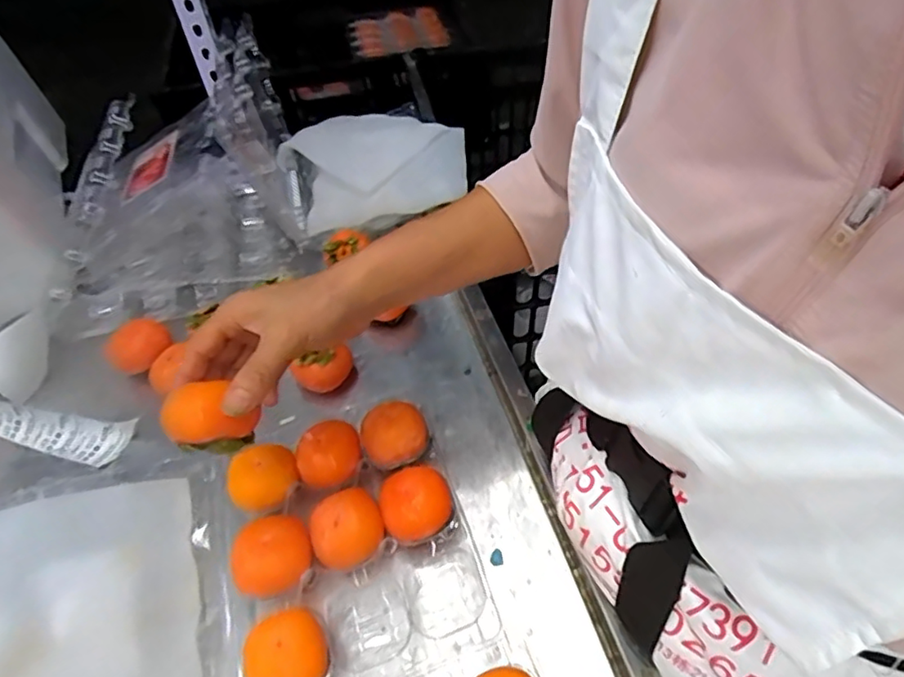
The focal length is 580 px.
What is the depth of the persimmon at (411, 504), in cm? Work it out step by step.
Edges: (415, 465), (415, 543)
Real span ≈ 6.0 cm
Apparent span = 543 - 465 = 78 px
Depth = focal length * real span / apparent span = 580 * 6.0 / 78 = 44.6 cm
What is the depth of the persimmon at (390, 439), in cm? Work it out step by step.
Edges: (393, 399), (393, 470)
Real span ≈ 6.0 cm
Apparent span = 470 - 399 = 71 px
Depth = focal length * real span / apparent span = 580 * 6.0 / 71 = 49.0 cm
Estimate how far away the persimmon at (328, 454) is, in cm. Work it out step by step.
Edges: (328, 419), (328, 489)
Real span ≈ 5.7 cm
Apparent span = 489 - 419 = 70 px
Depth = focal length * real span / apparent span = 580 * 5.7 / 70 = 47.2 cm
